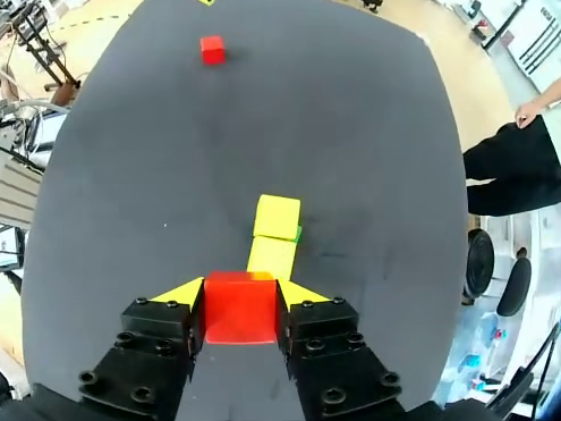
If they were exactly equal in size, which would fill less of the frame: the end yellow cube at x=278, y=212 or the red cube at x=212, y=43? the red cube
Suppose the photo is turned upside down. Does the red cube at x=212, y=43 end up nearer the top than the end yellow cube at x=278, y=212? no
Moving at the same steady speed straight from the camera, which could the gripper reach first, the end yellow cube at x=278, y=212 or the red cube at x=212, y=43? the end yellow cube
